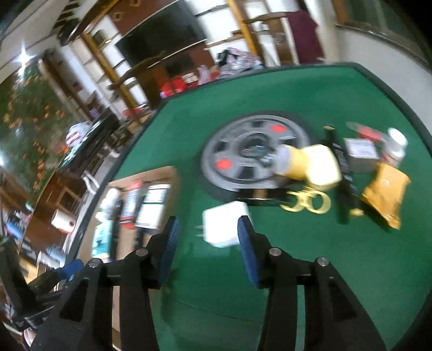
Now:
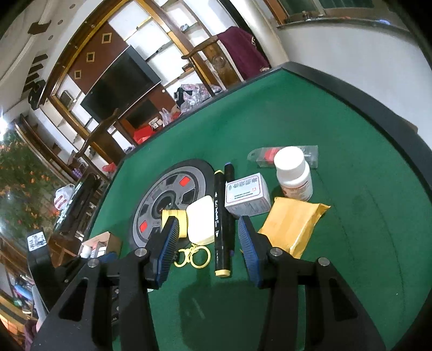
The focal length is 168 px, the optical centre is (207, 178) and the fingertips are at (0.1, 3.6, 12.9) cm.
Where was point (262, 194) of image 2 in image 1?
[376, 157]
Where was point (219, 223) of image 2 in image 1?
[343, 171]
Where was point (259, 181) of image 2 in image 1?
[372, 146]
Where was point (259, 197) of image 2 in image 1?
[375, 157]
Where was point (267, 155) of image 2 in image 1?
[362, 130]
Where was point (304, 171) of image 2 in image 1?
[400, 148]
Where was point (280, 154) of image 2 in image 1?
[391, 131]
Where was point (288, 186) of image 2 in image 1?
[393, 155]
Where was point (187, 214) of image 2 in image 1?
[307, 156]
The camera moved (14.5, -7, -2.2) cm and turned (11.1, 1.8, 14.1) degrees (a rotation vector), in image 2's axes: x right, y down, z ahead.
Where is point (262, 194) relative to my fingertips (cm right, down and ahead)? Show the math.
Same point in image 1: (376, 157)
Lens distortion: too large to triangulate
Depth by eye: about 16.3 cm
Right of the camera: about 5.6 cm
Down from the camera: about 1.6 cm
Offset = (right, down, depth) - fingertips = (5.6, 1.6, 16.3) - (0.1, 3.6, 12.9) = (5.5, -2.0, 3.4) cm
Is that point where the fingertips would close? no
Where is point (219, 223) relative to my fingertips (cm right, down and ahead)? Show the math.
Same point in image 1: (343, 171)
Lens distortion: too large to triangulate
Depth by eye: about 17.9 cm
Right of the camera = (x - centre x) * depth / focal length = (219 - 207) * 17.9 / 168 = 1.3 cm
Down from the camera = (y - centre y) * depth / focal length = (223 - 178) * 17.9 / 168 = 4.8 cm
Offset = (right, down, depth) - fingertips = (1.3, 4.8, 17.9) - (0.1, 3.6, 12.9) = (1.2, 1.2, 5.0) cm
Is that point where the fingertips would close? no
